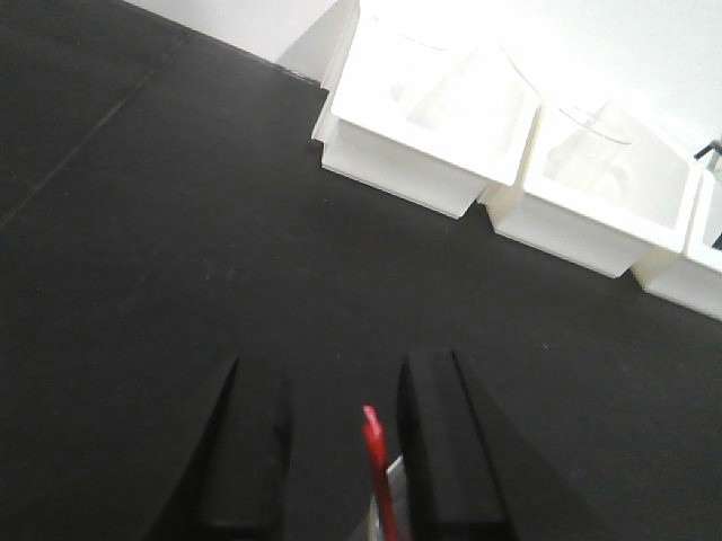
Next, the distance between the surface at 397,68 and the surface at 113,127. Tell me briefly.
Roughly 29.0 cm in a straight line.

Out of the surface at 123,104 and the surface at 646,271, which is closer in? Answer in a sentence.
It looks like the surface at 123,104 is nearer.

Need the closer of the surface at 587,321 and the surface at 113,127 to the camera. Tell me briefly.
The surface at 113,127, it seems.

